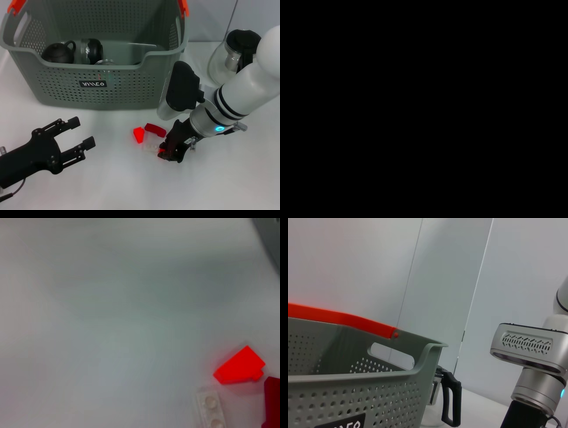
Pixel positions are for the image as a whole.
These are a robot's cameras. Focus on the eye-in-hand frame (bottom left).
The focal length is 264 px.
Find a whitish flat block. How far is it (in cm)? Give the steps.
Position in the image: (211, 410)
Endpoints: (199, 413), (221, 407)
Apparent size = sqrt((221 - 199)**2 + (413 - 407)**2) = 23 px
Real size ~ 1.6 cm
Distance from the camera = focal length * real size / apparent size = 264 * 1.6 / 23 = 18.4 cm
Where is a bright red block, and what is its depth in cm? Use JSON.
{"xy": [240, 365], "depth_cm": 20.7}
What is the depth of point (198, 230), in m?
0.278
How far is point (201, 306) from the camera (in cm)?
24.1
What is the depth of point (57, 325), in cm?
23.9
